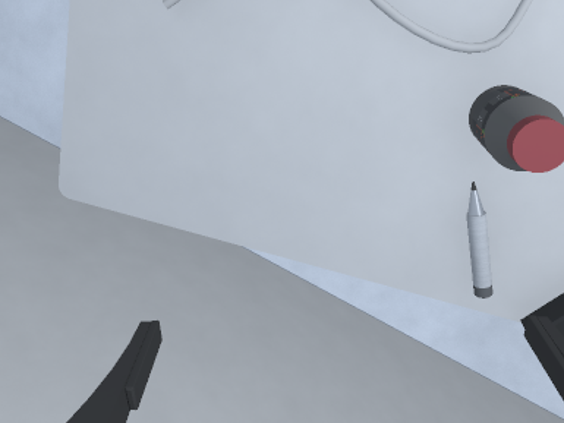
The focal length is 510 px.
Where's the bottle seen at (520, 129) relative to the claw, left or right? Right!
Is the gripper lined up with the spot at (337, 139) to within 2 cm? no
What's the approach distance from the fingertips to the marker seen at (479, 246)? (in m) Around 0.238 m forward.
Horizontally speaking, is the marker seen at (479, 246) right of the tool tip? yes
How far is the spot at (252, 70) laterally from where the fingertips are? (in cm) About 4.4 cm left, I think.
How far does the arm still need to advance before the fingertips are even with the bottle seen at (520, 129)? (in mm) I'd say 169 mm.
